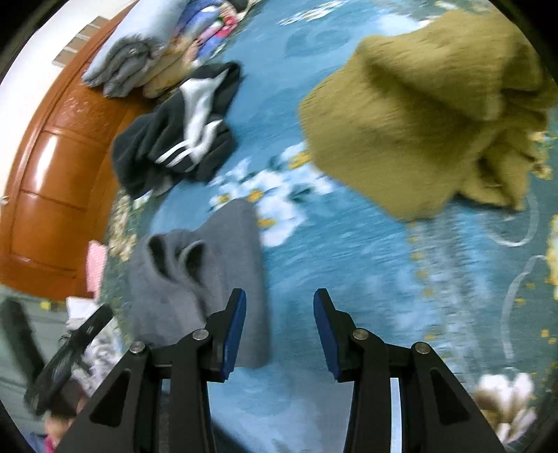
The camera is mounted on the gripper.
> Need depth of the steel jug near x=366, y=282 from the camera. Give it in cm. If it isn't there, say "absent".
absent
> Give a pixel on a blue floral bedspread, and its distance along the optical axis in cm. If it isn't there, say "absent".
x=348, y=261, 18.6 centimetres
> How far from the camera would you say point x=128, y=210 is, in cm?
Approx. 56.1 centimetres
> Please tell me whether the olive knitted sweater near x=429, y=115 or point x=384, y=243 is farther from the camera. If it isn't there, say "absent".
Point x=384, y=243
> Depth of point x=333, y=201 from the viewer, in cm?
Approx. 20.8 centimetres
